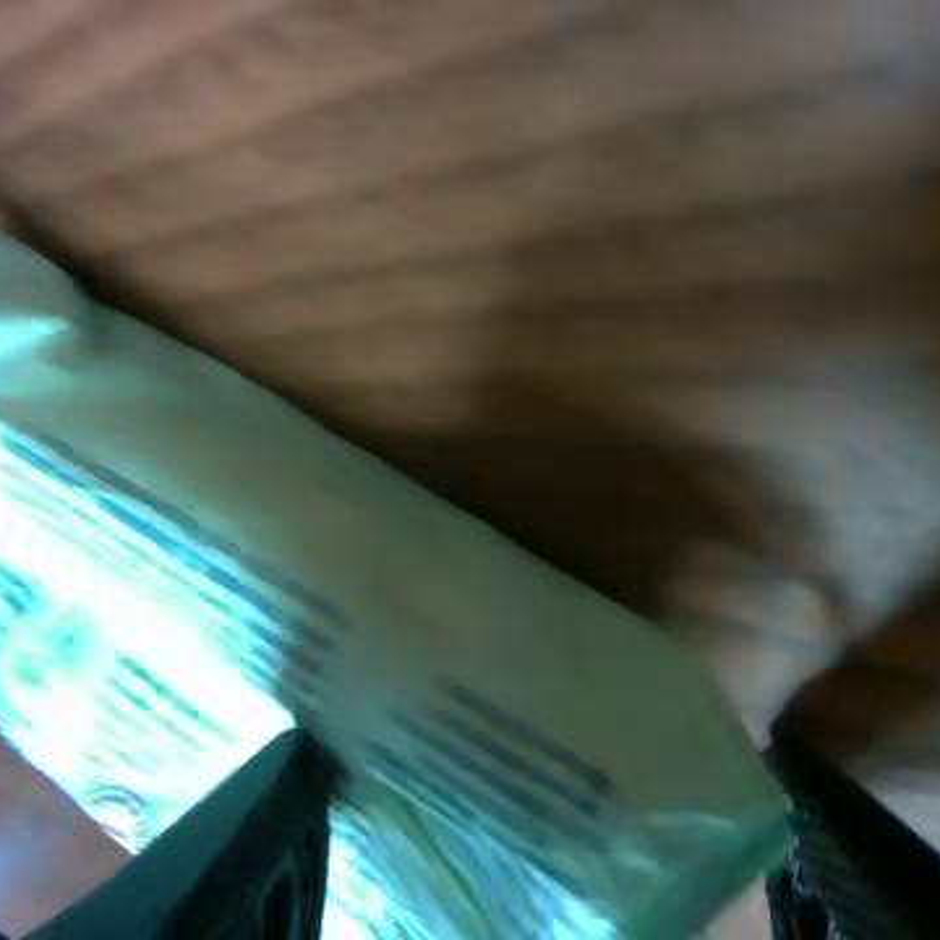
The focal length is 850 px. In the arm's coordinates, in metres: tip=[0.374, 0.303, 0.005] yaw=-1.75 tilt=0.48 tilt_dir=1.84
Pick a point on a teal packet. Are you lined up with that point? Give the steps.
Teal packet: at (218, 588)
Going straight down, the gripper lands at: (565, 777)
Gap right in the image ~ -0.038 m
Gap up in the image ~ 0.020 m
Image right, in the arm's axes = (cos(yaw), sin(yaw)) = (cos(-1.75), sin(-1.75)) = (-0.178, -0.984)
Image up, in the arm's axes = (-sin(yaw), cos(yaw)) = (0.984, -0.178)
Move = gap right * image right + gap up * image up = -0.038 * (-0.178, -0.984) + 0.020 * (0.984, -0.178) = (0.026, 0.034) m
New position = tip + move = (0.374, 0.303) + (0.026, 0.034) = (0.400, 0.337) m
Distance to move = sqrt(0.026**2 + 0.034**2) = 0.043 m
Lined up (within 0.02 m)? 0.043 >= 0.02, so no
